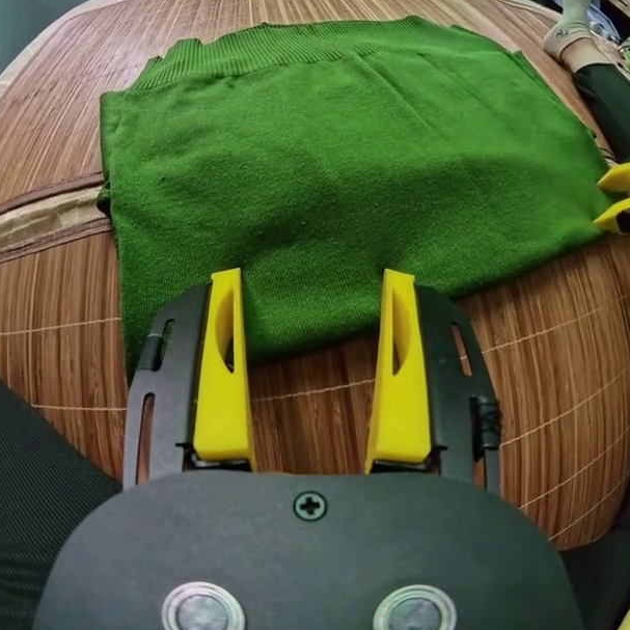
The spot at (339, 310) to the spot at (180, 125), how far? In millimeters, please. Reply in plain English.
The segment joining the spot at (339, 310) and the spot at (180, 125) has a length of 207 millimeters.
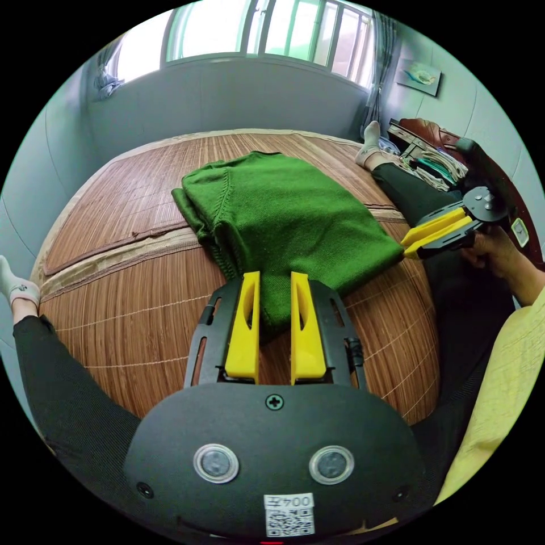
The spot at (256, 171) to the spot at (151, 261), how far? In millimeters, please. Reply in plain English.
The segment joining the spot at (256, 171) and the spot at (151, 261) has a length of 238 millimeters.
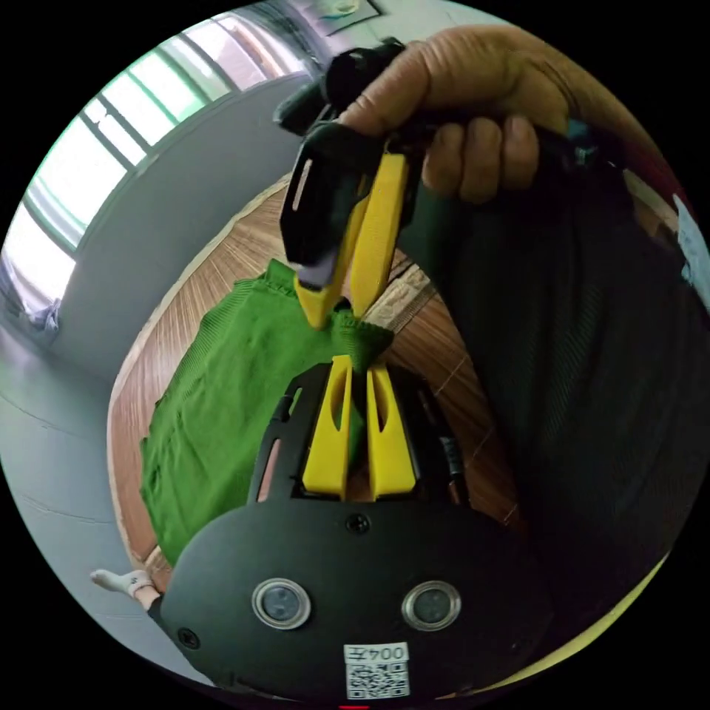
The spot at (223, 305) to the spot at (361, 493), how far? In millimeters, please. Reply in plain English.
The segment joining the spot at (223, 305) and the spot at (361, 493) has a length of 406 millimeters.
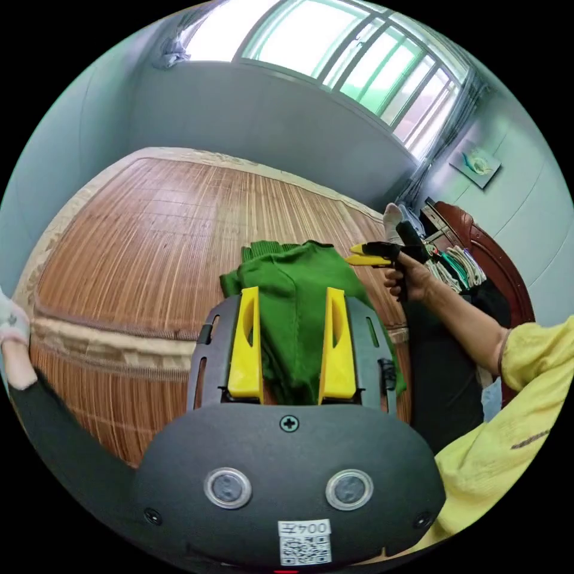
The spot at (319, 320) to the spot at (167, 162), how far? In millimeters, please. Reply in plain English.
The segment joining the spot at (319, 320) and the spot at (167, 162) has a length of 789 millimeters.
